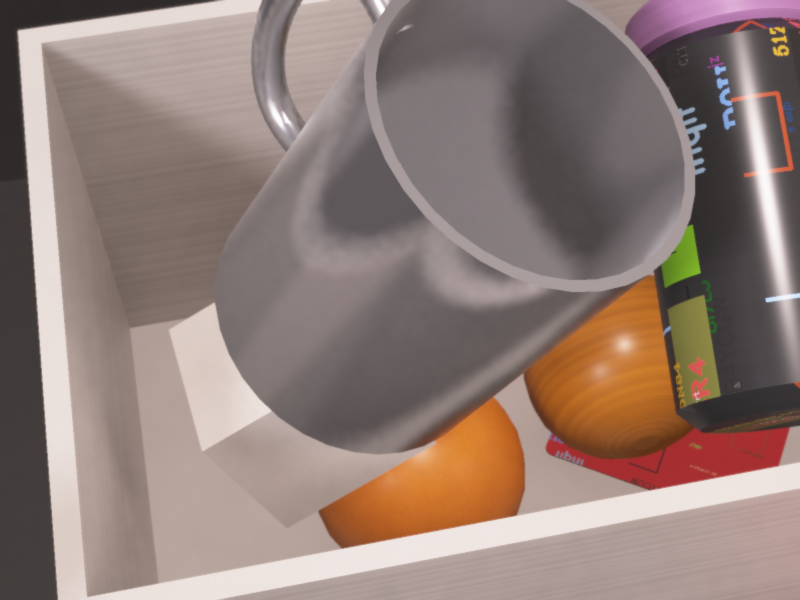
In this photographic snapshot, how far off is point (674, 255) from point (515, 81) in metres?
0.07

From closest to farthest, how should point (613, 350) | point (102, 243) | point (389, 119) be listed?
point (389, 119)
point (613, 350)
point (102, 243)

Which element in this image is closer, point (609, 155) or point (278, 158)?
point (609, 155)

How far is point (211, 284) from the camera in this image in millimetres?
567

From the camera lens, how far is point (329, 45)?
1.534 ft

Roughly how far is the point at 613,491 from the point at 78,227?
0.23 meters

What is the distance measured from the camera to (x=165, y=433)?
0.55m

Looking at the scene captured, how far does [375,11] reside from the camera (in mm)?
354

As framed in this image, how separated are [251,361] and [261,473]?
0.06 meters

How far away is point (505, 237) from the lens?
0.42 m

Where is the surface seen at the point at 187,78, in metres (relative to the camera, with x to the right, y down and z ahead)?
(-0.070, -0.073, 0.467)

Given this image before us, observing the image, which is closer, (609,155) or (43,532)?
(609,155)

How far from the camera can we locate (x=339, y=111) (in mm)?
331

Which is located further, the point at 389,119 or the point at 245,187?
the point at 245,187

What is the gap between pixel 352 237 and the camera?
0.33 meters

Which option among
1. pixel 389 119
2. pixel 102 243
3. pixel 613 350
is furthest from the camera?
pixel 102 243

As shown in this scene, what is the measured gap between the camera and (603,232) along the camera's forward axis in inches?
15.02

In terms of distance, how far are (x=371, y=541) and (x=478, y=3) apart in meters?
0.20

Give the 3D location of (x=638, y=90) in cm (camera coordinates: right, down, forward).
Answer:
(6.2, -5.4, 36.4)

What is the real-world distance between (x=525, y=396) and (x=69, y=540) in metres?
0.25

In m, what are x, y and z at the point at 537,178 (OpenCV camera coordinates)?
(0.040, -0.035, 0.405)

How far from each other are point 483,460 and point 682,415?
90mm

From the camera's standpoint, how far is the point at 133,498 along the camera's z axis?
1.584 feet
